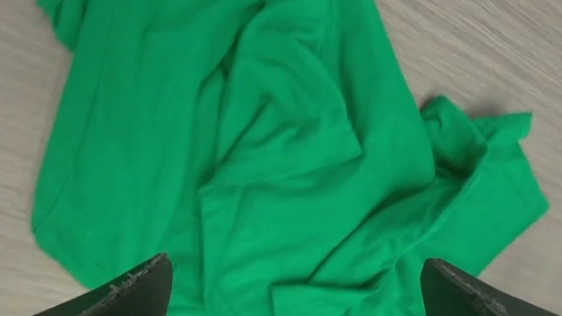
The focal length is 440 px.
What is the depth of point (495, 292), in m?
0.108
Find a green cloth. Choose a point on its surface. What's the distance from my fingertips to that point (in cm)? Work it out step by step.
Where the fingertips would meet: pixel (300, 264), depth ~ 14.9 cm
Green cloth: pixel (241, 134), depth ~ 32.6 cm
Forward = object depth - fingertip depth = 32.6 - 14.9 = 17.7 cm
Right of the fingertips ~ -4.9 cm
Down from the fingertips ~ -7.6 cm
Distance = sqrt(forward**2 + right**2 + down**2) = sqrt(17.7**2 + (-4.9)**2 + (-7.6)**2) = 19.9 cm
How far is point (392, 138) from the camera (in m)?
0.353
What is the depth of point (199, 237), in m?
0.341
